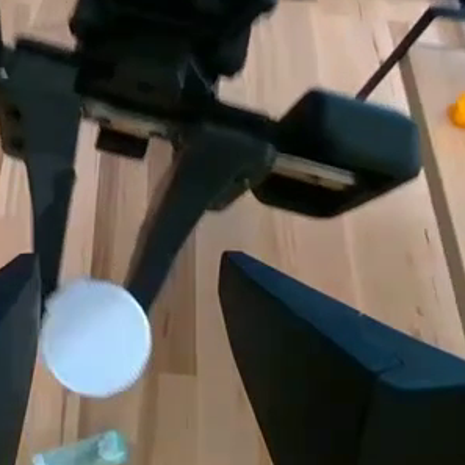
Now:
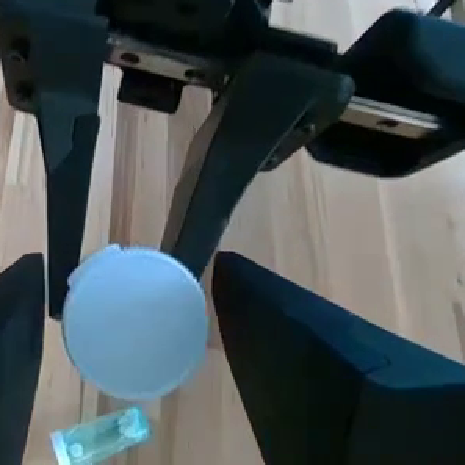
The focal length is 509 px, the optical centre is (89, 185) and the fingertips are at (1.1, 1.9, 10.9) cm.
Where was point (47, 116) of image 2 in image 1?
[34, 167]
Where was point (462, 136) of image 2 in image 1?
[371, 188]
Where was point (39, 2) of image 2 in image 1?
[30, 82]
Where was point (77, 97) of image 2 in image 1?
[57, 155]
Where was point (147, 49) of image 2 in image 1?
[118, 112]
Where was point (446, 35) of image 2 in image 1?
[350, 113]
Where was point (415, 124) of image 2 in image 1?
[333, 178]
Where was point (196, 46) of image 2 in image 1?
[156, 112]
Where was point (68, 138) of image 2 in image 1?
[50, 189]
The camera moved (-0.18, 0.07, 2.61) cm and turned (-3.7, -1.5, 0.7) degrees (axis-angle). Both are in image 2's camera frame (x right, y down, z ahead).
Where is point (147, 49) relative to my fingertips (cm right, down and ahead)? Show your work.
Same point in image 1: (118, 112)
Lens distortion: small, but the parallax is too slight for a reliable depth
Estimated depth ≈ 14.6 cm
Right of the camera = (x - centre x) * depth / focal length = (147 - 89) * 14.6 / 509 = 1.7 cm
Down from the camera = (y - centre y) * depth / focal length = (49 - 185) * 14.6 / 509 = -3.9 cm
From the fingertips = (right, down, depth) - fingertips = (1.7, -3.9, 14.6) - (1.1, 1.9, 10.9) = (0.6, -5.8, 3.7) cm
Between the fingers? no
